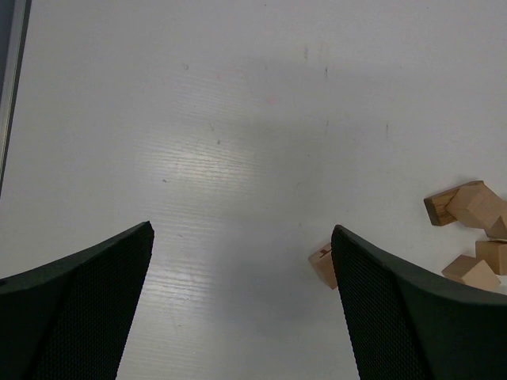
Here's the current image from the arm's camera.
Q1. Tell me how much farther the gripper must advance to line up with the cube at column 492, row 252. No need to be exact.
A1. ~3 inches.

Q2. What is the projected distance from the fingertips to the block at column 469, row 271 along the approach direction? No need to be exact.
A2. ~2 inches.

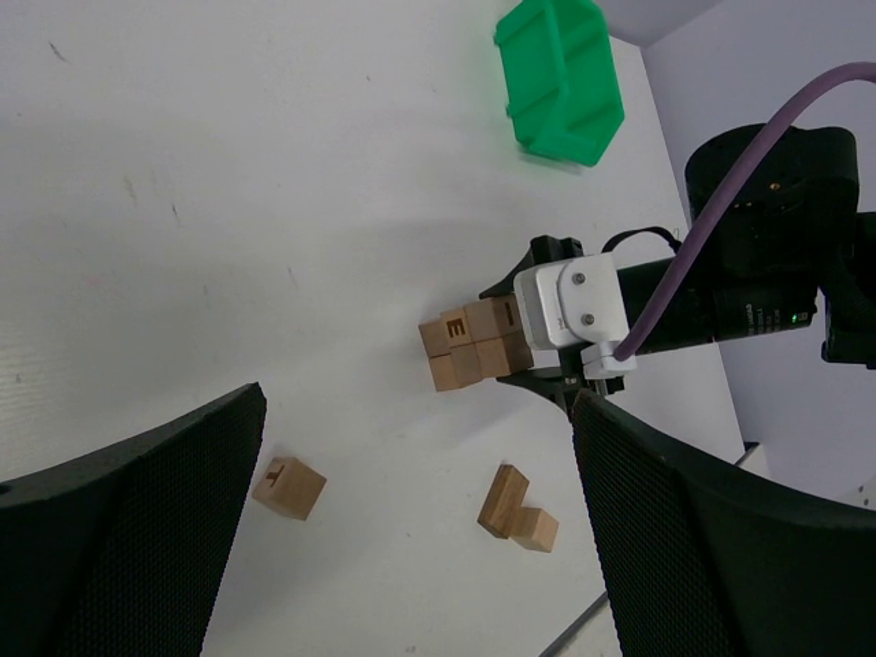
Q3. Tell me how much farther the gripper must advance to line up with the tan wood block at column 537, row 527. No need to be exact.
A3. ~3 inches.

